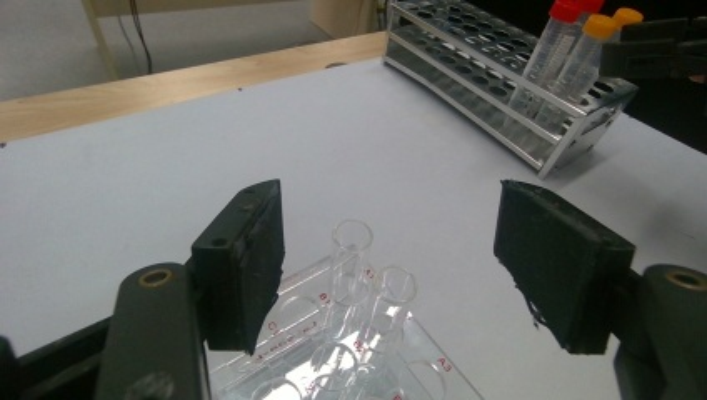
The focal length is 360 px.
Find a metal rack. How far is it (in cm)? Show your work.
Pixel: (462, 72)
Edge pixels: (389, 32), (600, 137)
Apparent size = √((600 - 389)² + (137 - 32)²) = 236 px
True size ≈ 25.1 cm
Depth = focal length × true size / apparent size = 360 × 25.1 / 236 = 38.3 cm
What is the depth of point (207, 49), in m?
1.879
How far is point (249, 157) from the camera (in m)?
0.311
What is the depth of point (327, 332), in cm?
14.4
